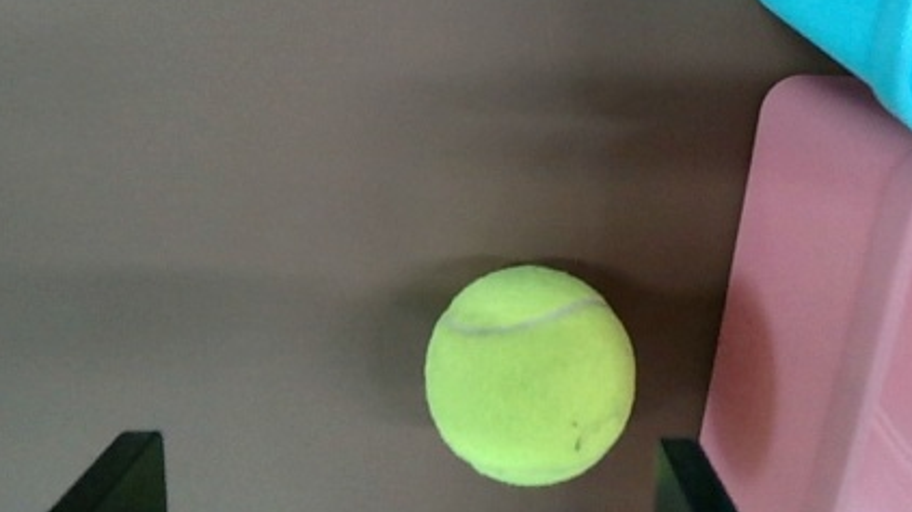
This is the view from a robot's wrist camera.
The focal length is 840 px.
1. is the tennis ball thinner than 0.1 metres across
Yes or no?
yes
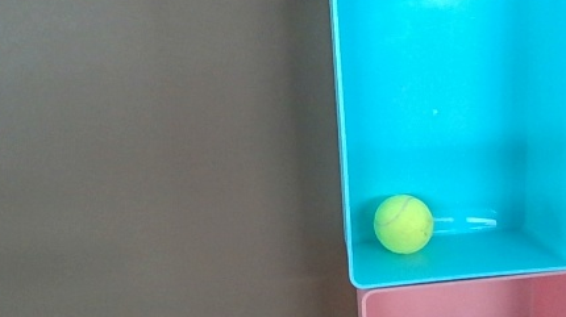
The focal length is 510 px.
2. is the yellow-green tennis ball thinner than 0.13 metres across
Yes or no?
yes
